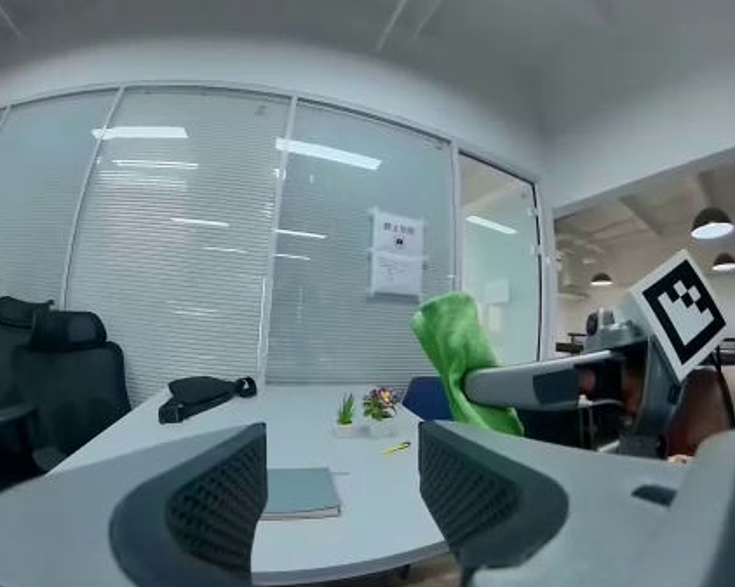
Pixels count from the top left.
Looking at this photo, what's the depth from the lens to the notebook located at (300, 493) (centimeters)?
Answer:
Its depth is about 41.2 cm.
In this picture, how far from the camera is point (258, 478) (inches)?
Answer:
2.9 in or so.
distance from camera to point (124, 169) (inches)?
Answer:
I'd say 38.1 in.
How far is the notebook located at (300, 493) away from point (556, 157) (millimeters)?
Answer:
Looks like 2955 mm.
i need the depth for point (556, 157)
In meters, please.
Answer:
It's about 2.018 m away.
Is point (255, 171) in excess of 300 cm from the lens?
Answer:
no
